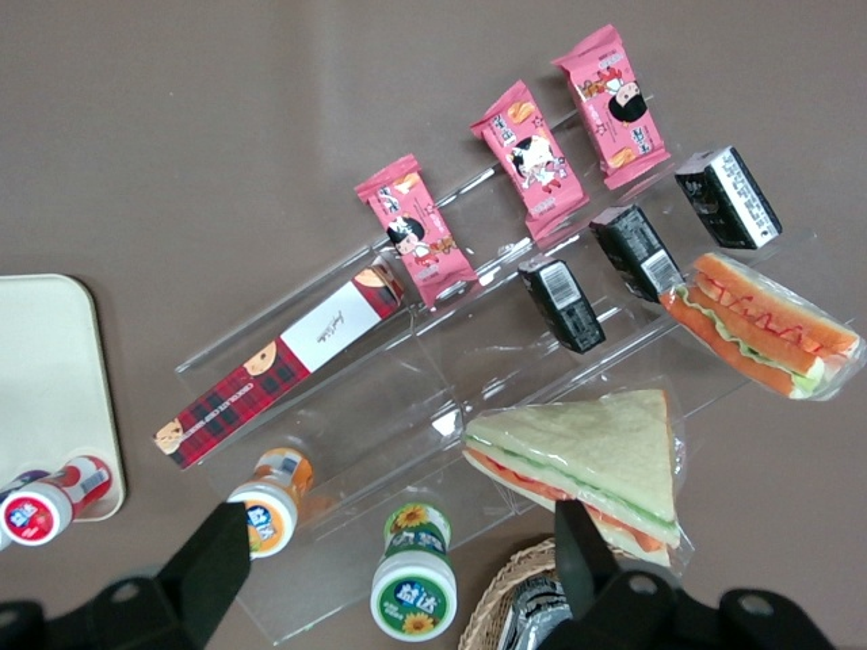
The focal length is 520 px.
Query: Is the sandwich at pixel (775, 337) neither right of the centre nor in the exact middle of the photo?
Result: no
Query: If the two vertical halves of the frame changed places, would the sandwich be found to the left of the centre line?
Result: yes
